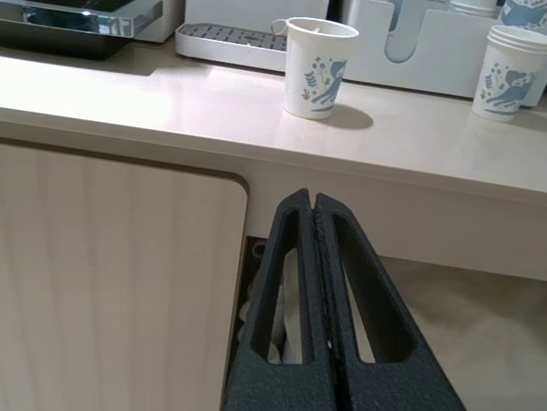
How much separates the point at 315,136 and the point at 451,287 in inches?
16.16

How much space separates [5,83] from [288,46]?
0.931 ft

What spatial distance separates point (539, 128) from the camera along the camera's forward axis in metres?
0.638

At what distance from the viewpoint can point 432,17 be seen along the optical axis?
0.636 m

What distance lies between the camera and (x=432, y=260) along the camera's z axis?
0.535 meters

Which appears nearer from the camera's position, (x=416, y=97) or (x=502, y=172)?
(x=502, y=172)

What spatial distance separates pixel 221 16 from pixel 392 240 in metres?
0.401

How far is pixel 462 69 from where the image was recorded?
670 millimetres

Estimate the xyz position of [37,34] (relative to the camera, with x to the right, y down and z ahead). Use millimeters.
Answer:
(-269, -194, 592)

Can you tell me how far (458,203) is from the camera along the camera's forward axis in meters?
0.493

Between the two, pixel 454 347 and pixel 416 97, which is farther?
pixel 454 347

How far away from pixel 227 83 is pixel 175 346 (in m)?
0.316

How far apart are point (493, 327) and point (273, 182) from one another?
0.453m

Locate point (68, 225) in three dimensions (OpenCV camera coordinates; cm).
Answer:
(-20.7, 2.0, 51.9)

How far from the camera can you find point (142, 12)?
0.602 meters

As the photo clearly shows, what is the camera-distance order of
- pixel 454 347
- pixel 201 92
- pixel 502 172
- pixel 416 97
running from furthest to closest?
pixel 454 347 > pixel 416 97 > pixel 201 92 > pixel 502 172

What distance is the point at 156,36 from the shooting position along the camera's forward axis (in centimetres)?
69.0

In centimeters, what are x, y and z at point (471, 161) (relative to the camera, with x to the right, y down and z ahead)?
(19.8, -4.4, 51.6)

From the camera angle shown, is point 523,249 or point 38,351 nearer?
point 523,249

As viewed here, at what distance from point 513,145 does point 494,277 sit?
0.991 feet

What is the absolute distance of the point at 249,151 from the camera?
1.559 feet

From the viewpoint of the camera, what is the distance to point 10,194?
50.3cm

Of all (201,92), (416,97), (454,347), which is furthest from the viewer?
(454,347)
